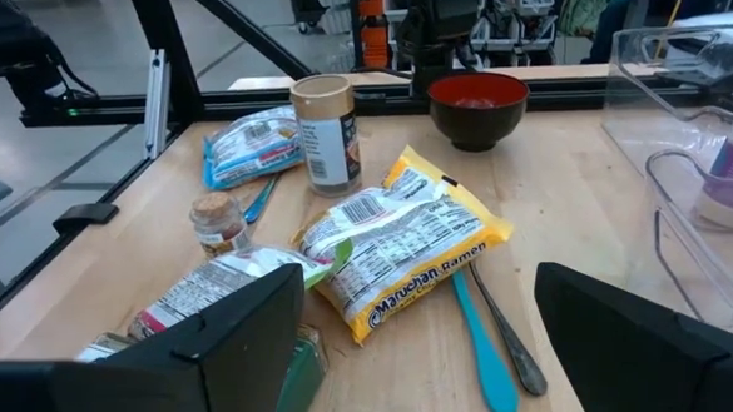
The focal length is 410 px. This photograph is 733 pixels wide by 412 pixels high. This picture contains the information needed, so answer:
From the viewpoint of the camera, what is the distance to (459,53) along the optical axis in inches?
21.58

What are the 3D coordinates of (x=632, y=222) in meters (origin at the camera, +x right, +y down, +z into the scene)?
(0.239, 0.015, 0.354)

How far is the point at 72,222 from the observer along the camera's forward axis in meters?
0.427

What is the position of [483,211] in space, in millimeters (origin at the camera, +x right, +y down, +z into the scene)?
(90, 4, 311)

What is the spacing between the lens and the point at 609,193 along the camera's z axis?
39.0 cm

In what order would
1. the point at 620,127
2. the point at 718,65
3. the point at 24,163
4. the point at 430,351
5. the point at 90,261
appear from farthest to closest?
the point at 24,163
the point at 718,65
the point at 620,127
the point at 90,261
the point at 430,351

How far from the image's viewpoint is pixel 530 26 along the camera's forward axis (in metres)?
1.965

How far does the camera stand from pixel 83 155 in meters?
2.495

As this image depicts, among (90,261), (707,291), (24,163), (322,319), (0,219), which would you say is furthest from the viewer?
(24,163)

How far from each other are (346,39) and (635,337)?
2.941m

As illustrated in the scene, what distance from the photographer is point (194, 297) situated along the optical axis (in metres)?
0.250

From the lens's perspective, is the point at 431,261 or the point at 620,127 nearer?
the point at 431,261

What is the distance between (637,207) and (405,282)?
25.0 cm

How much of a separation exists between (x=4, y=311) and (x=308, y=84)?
0.319 meters

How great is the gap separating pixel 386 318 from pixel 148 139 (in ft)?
1.404

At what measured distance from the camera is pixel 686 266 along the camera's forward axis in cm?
20.3

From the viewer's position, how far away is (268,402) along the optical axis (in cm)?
8.4

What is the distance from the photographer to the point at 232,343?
6.8 cm

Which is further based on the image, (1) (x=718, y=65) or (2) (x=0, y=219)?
(2) (x=0, y=219)

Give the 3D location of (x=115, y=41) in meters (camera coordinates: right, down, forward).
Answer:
(-2.210, -1.448, 3.622)

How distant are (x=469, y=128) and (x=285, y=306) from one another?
38.8 centimetres

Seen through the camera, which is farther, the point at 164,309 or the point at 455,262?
the point at 455,262

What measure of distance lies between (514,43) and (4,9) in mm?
1978
